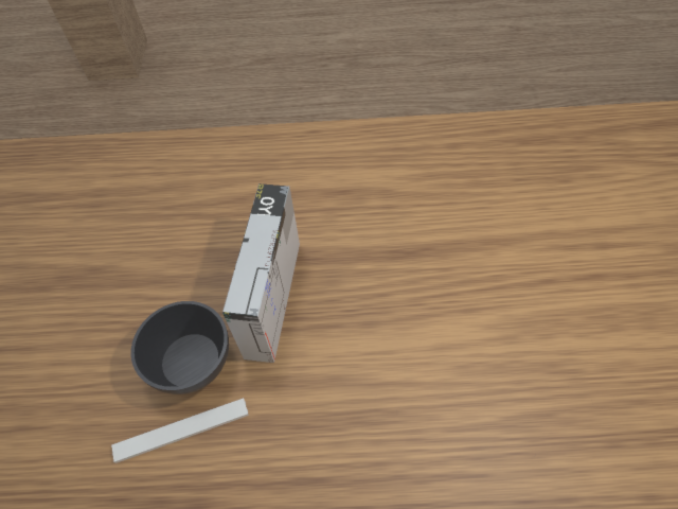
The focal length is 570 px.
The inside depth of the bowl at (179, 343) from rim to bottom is 1.6 in.
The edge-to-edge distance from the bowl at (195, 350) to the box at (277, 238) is 0.3 in.
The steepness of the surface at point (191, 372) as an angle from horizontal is 0 degrees.
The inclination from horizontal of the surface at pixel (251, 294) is 0 degrees.
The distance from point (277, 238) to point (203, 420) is 7.2 in.
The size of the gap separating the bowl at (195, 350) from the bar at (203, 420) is 0.8 in.
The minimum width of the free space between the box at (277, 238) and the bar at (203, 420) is 1.6 in.
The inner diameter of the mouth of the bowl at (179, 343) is 3.3 in.
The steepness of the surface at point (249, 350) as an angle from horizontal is 90 degrees.
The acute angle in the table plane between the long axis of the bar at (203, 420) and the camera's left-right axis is 20 degrees.
